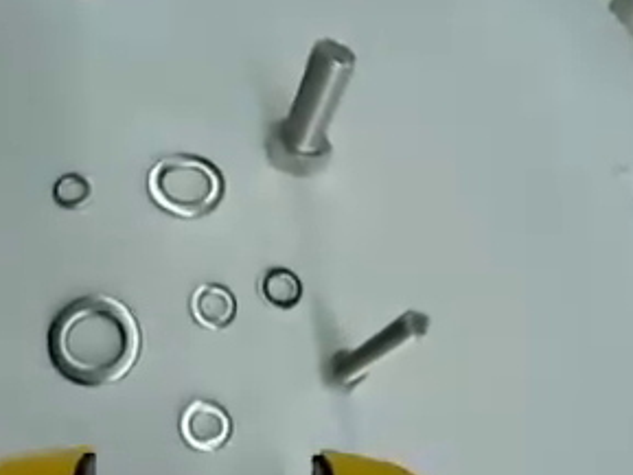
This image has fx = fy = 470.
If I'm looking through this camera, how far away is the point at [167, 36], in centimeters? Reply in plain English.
The estimated depth of the point at [167, 36] from the camera is 26 centimeters.

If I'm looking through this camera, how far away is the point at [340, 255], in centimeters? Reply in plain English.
The estimated depth of the point at [340, 255] from the camera is 21 centimeters.

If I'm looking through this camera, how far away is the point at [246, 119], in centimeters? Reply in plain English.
The estimated depth of the point at [246, 119] from the camera is 24 centimeters.

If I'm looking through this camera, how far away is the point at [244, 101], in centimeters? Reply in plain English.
The estimated depth of the point at [244, 101] from the camera is 24 centimeters.

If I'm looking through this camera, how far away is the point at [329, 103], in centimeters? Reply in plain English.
The estimated depth of the point at [329, 103] from the camera is 20 centimeters.

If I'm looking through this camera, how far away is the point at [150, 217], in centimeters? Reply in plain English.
The estimated depth of the point at [150, 217] from the camera is 19 centimeters.

